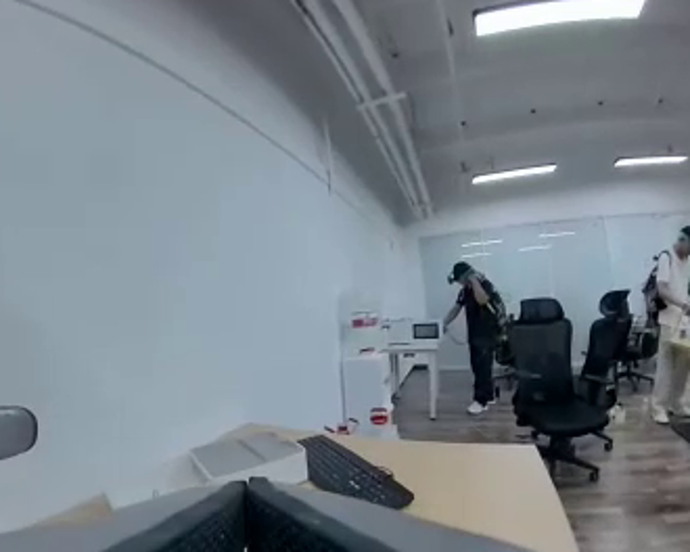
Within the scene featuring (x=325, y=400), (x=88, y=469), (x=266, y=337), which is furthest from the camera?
(x=325, y=400)

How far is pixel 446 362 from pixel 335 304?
3442mm

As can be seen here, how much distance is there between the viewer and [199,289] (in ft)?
3.222

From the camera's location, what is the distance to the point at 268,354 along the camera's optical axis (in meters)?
1.324

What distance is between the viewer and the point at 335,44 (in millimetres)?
1725

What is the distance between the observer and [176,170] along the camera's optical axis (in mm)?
957

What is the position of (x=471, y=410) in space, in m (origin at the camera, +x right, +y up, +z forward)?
(1.377, -1.349, 3.166)

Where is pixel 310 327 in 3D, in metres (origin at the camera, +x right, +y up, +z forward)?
(-0.189, -0.288, 1.768)

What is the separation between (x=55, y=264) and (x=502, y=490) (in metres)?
1.141

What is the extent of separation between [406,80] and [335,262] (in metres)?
2.448

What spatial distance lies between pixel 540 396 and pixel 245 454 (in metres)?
1.955

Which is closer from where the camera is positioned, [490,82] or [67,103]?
[67,103]

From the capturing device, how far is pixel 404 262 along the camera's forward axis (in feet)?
17.328

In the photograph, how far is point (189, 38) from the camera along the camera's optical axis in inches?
44.00

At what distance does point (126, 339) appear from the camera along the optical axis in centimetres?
67.8

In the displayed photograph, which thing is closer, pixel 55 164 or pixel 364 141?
pixel 55 164

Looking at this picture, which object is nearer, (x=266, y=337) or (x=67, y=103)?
(x=67, y=103)

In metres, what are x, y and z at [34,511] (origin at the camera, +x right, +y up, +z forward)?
(-0.627, -0.494, 0.335)

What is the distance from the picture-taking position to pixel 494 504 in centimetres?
55.7

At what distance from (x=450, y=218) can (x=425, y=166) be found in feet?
3.082

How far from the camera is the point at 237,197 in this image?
1273mm

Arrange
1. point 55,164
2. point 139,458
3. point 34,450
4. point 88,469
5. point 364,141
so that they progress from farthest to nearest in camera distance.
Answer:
point 364,141, point 139,458, point 55,164, point 88,469, point 34,450

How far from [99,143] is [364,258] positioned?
2555mm
